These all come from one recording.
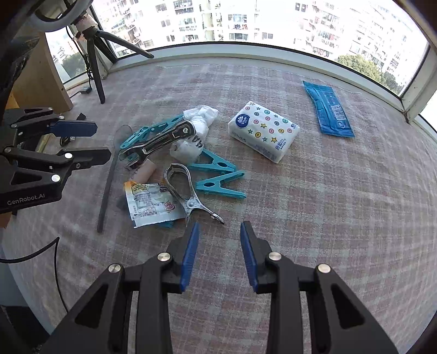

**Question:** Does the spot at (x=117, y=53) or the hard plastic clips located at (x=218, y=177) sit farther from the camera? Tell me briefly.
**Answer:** The farther one is the spot at (x=117, y=53).

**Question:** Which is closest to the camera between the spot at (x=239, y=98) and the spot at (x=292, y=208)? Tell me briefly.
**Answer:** The spot at (x=292, y=208), by the look of it.

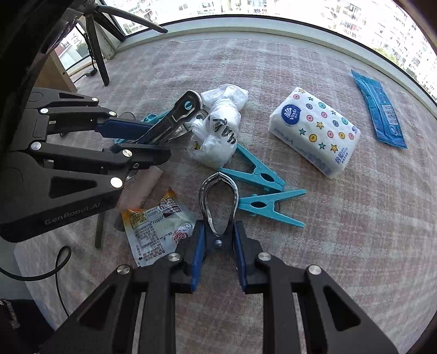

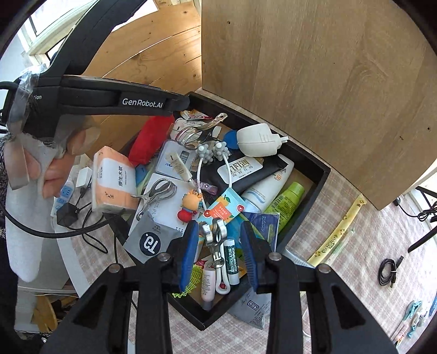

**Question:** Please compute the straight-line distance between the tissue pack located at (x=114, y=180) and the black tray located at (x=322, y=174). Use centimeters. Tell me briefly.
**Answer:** ~34.7 cm

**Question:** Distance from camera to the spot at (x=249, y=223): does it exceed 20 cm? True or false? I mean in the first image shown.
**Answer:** False.

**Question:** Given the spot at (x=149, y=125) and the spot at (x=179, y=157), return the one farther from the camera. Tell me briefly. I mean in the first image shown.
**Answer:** The spot at (x=149, y=125), by depth.

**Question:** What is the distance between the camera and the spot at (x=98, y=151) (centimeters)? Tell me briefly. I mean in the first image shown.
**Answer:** The spot at (x=98, y=151) sits about 12.2 cm away.

